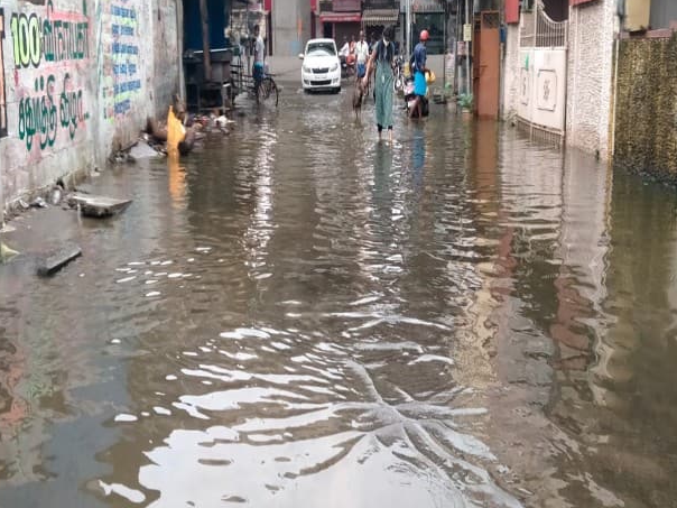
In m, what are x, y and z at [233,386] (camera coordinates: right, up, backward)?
(-0.55, -0.70, -5.28)

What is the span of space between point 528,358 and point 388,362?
81 cm

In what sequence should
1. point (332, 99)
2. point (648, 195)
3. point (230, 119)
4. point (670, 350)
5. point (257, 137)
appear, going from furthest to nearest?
1. point (332, 99)
2. point (230, 119)
3. point (257, 137)
4. point (648, 195)
5. point (670, 350)

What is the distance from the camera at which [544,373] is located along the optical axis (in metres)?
5.44

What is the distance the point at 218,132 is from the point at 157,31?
7.84 feet

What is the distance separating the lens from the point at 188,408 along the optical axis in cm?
497

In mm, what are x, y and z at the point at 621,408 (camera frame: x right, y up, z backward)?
(1390, -759, -4894)

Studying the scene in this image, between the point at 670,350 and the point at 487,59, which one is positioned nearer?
the point at 670,350

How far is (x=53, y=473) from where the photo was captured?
4.21 m

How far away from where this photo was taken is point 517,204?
11.2 m

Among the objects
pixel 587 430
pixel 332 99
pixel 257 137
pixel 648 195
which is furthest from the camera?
pixel 332 99

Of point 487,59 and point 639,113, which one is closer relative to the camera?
point 639,113

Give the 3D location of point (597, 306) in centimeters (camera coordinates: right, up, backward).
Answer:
(176, -36, -677)

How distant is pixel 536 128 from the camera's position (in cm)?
1991

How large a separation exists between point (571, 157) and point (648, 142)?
2996 millimetres

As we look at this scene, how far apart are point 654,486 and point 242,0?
3154cm

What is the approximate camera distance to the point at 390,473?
13.8 ft

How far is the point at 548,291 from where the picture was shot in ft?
23.8

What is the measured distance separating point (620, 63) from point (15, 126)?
8.68 meters

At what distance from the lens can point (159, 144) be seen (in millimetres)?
17734

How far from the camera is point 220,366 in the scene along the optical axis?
220 inches

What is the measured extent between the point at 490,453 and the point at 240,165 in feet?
37.0

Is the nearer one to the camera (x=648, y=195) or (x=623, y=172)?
(x=648, y=195)
